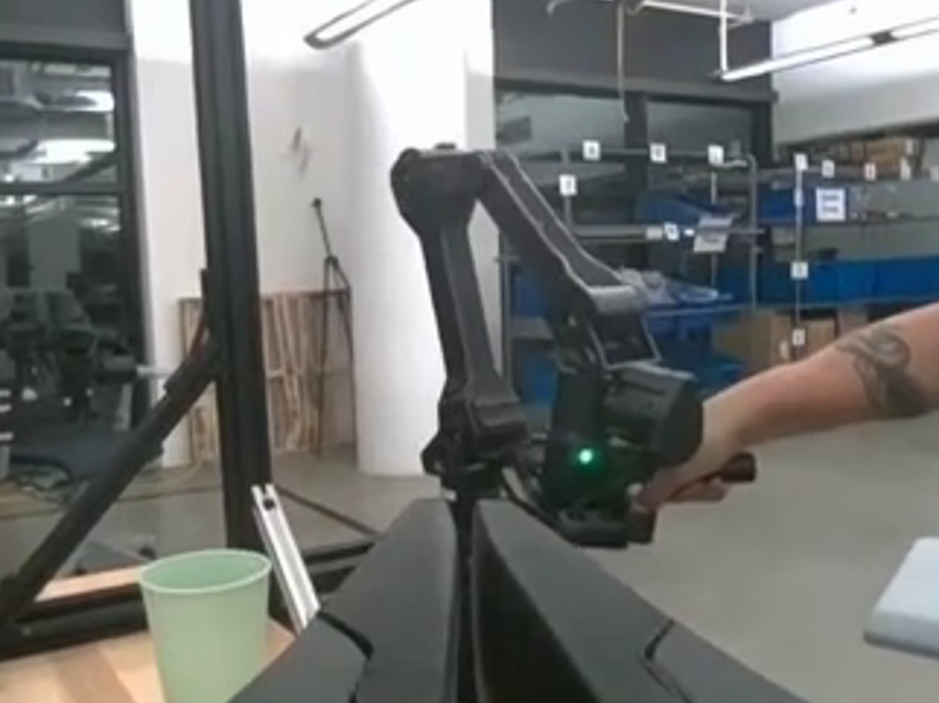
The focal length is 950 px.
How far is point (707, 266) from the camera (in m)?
5.486
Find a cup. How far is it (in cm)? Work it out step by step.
Position in the image: (205, 587)
Edge pixels: (156, 645), (267, 621)
Span in pixels = sqrt((267 - 156)^2 + (645 - 621)^2) = 114 px
Real span: about 6.7 cm
Distance = focal length * real span / span in pixels = 950 * 6.7 / 114 = 55.8 cm
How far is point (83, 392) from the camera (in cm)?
212.9
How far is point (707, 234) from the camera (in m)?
5.419
